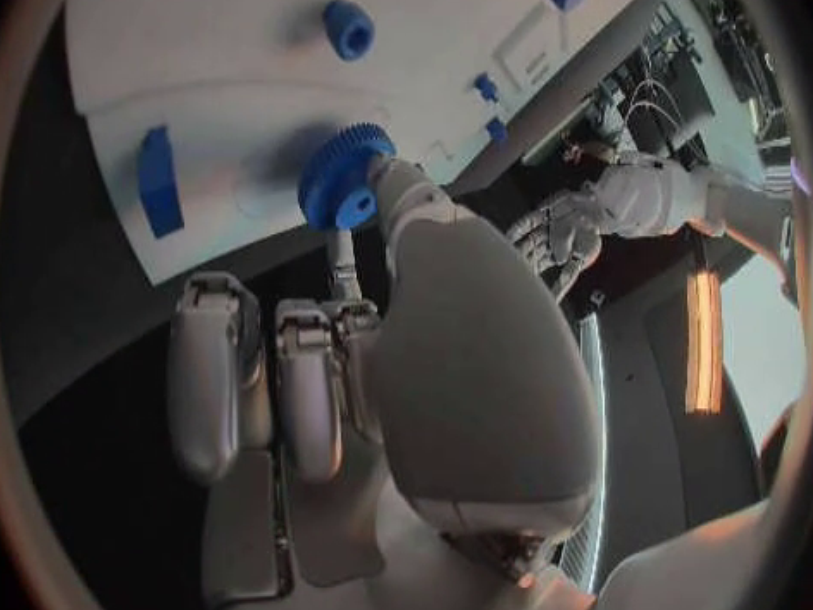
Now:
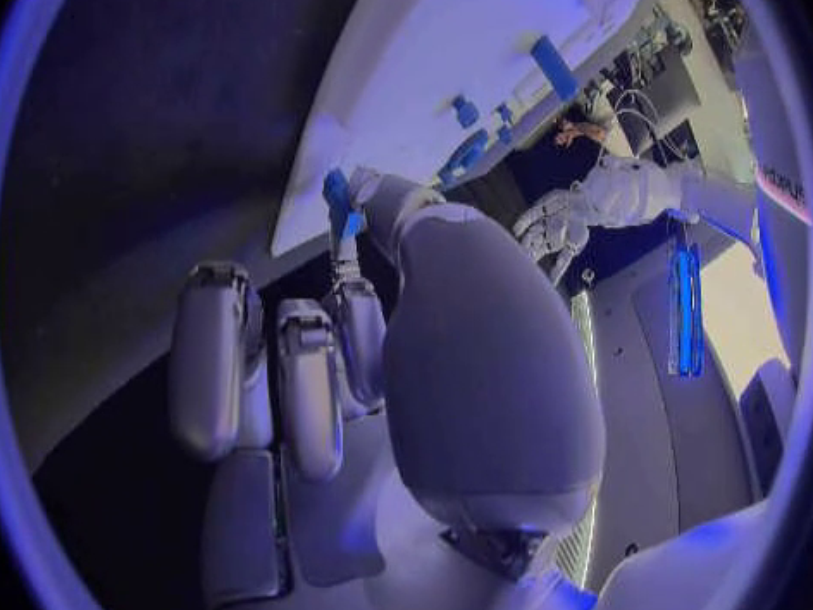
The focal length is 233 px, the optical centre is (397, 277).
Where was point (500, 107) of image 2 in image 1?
[477, 65]
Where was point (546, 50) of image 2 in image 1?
out of view
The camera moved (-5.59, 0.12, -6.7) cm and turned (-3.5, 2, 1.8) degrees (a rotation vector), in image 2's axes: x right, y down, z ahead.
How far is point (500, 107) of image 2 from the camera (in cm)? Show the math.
Match in image 1: (477, 65)
Lens distortion: too large to triangulate
Estimated depth ~ 20.7 cm
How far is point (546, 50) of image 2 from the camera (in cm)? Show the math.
Match in image 1: out of view, so can't triangulate
Estimated depth ~ 10.1 cm
